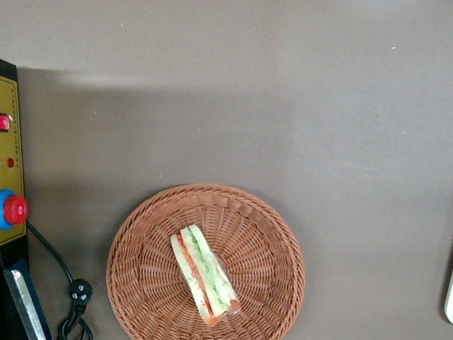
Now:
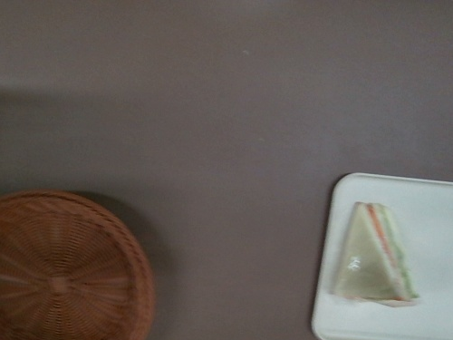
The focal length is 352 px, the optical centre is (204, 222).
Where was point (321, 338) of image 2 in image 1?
[452, 323]
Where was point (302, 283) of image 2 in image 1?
[435, 270]
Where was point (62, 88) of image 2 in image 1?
[212, 85]
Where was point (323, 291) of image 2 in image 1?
out of view
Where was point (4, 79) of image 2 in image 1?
[156, 77]
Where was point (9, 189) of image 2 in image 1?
[157, 184]
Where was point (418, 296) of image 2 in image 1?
out of view
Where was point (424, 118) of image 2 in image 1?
out of view
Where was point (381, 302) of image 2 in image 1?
out of view
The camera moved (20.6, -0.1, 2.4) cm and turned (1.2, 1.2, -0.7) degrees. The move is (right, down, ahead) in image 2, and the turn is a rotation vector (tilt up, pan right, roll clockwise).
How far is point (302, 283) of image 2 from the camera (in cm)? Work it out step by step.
In image 1: (435, 270)
Lens distortion: small
With the camera's turn undone = (435, 270) rotated by (-1.2, -1.2, 0.7) degrees = (425, 280)
Disparity in x = 425 - 302 = 123 px
Pixels from centre = 425 - 204 = 221 px
Depth = (focal length × move right - pixels from centre × move ahead) / disparity = (352 × 20.6 - 221 × 2.4) / 123 = (7251.2 - 530.4) / 123 = 6720.8 / 123 = 54.6 cm
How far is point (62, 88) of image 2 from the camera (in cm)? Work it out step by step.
In image 1: (212, 85)
Lens distortion: small
With the camera's turn undone = (212, 85) rotated by (-1.2, -1.2, 0.7) degrees = (206, 94)
Disparity in x = 206 - 62 = 144 px
Pixels from centre = 206 - 204 = 2 px
Depth = (focal length × move right - pixels from centre × move ahead) / disparity = (352 × 20.6 - 2 × 2.4) / 144 = (7251.2 - 4.8) / 144 = 7246.4 / 144 = 50.3 cm
